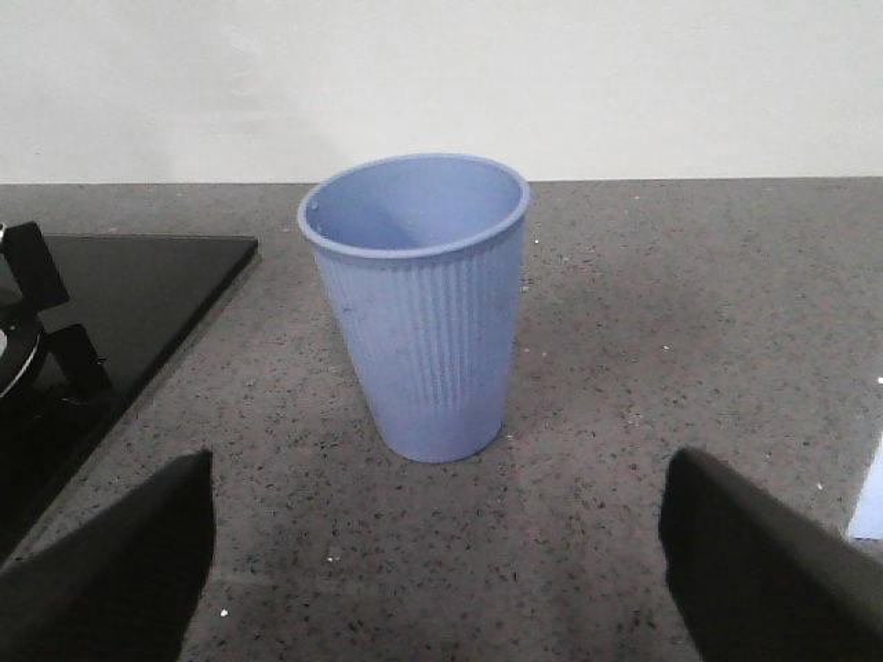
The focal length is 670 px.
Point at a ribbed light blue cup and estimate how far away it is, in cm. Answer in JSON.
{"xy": [421, 305], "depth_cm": 21.5}
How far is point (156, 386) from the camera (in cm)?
33.6
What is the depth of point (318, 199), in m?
0.247
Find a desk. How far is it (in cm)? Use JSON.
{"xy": [662, 346], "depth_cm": 32.8}
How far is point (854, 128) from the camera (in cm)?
43.7
